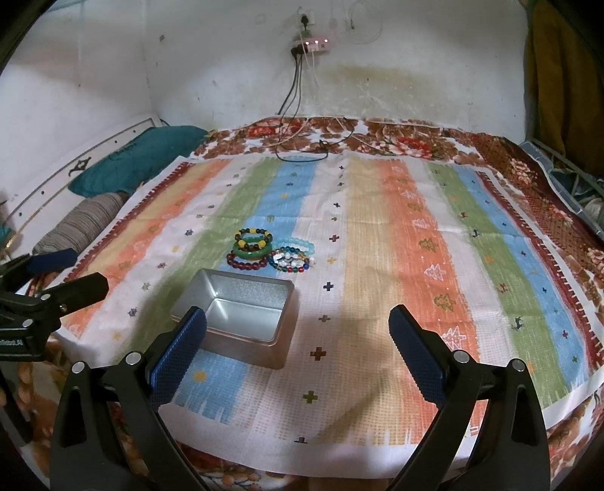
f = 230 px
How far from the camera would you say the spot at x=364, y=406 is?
roughly 0.200m
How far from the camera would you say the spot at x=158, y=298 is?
roughly 0.340m
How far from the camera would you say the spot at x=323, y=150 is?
roughly 0.811m
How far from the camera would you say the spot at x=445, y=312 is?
roughly 0.287m
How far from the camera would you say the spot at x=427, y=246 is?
roughly 0.397m
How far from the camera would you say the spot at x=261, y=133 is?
roughly 0.978m
